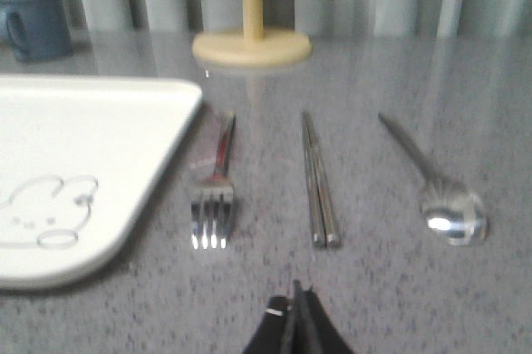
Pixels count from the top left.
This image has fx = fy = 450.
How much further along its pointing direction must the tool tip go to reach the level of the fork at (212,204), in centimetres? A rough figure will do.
14 cm

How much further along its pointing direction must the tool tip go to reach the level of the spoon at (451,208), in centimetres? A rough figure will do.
15 cm

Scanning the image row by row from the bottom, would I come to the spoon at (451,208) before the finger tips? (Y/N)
N

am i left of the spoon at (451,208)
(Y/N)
Y

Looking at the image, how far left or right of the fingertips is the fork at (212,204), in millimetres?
47 mm to the left

